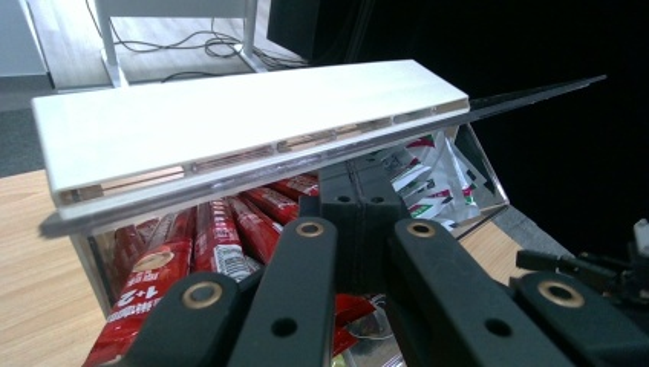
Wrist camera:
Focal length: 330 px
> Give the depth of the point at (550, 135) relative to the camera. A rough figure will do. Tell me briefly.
From the lens, the point at (550, 135) is about 109cm away.
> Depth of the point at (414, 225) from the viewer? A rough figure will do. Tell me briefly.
From the lens, the point at (414, 225) is about 8cm away.
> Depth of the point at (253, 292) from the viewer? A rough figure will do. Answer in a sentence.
In camera coordinates, the point at (253, 292) has a depth of 7cm.
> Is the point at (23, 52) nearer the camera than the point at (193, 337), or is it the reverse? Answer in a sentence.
Between the point at (23, 52) and the point at (193, 337), the one that comes first in depth is the point at (193, 337).
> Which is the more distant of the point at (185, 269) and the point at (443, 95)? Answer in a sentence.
Comparing the point at (185, 269) with the point at (443, 95), the object at greater depth is the point at (443, 95).
